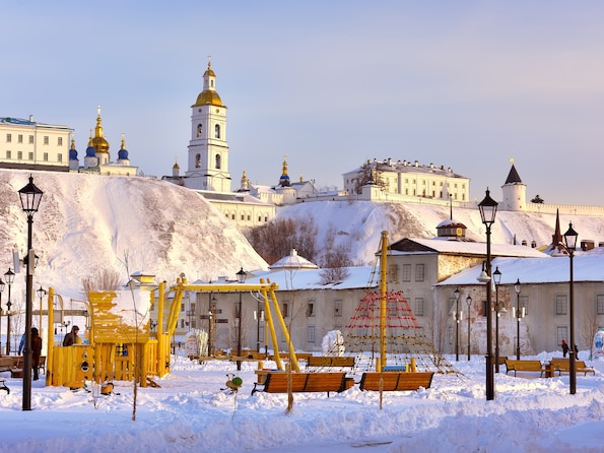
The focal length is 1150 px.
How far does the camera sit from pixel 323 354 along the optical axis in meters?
50.8

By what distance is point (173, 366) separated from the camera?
39311 millimetres

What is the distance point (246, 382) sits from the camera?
1181 inches

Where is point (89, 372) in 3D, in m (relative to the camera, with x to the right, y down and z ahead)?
(-4.96, 3.41, 26.97)

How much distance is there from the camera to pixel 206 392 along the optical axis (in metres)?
25.5

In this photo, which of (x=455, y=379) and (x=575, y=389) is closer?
(x=575, y=389)

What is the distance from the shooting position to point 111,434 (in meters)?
15.4

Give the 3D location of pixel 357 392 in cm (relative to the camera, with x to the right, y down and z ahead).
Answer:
(119, 355, 2469)

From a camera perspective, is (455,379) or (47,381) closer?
(47,381)

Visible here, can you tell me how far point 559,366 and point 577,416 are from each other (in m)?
18.4

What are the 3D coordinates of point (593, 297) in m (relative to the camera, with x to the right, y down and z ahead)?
(13.86, 3.36, 54.88)

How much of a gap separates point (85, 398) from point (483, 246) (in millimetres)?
47128

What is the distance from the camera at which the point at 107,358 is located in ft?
89.9

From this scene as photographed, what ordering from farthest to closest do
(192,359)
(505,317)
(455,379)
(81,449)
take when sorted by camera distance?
(505,317) > (192,359) > (455,379) > (81,449)

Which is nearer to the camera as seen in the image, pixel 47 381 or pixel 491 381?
pixel 491 381

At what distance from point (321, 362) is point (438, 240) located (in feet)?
115

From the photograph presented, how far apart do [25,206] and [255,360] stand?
803 inches

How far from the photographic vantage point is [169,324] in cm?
3215

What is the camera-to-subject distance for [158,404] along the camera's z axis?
21.9 metres

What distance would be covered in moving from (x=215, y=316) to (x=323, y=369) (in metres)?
30.5

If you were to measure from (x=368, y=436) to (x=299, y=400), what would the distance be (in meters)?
5.85

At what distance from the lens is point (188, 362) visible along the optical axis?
1681 inches

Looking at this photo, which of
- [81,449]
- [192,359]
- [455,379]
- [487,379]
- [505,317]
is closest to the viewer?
[81,449]
